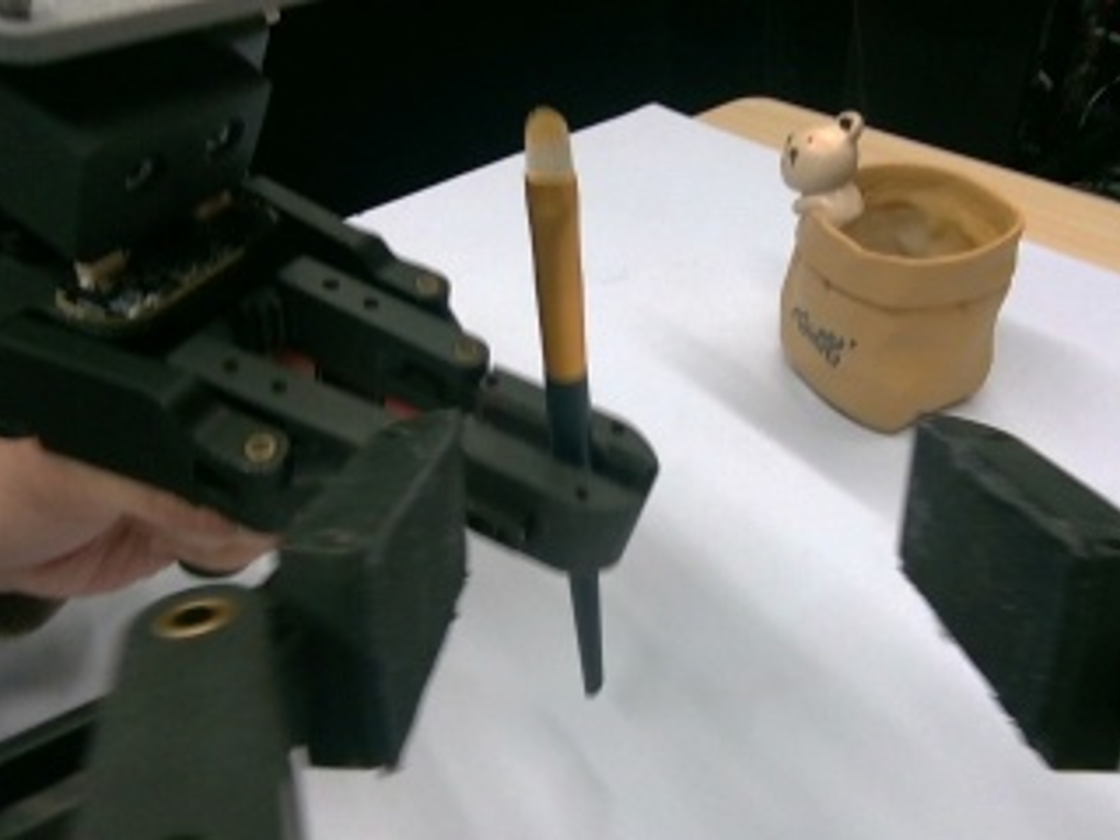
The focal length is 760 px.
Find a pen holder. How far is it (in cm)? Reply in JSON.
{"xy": [897, 278], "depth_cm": 24.5}
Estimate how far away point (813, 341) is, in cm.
29.0
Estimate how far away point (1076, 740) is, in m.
0.073
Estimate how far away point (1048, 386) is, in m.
0.297
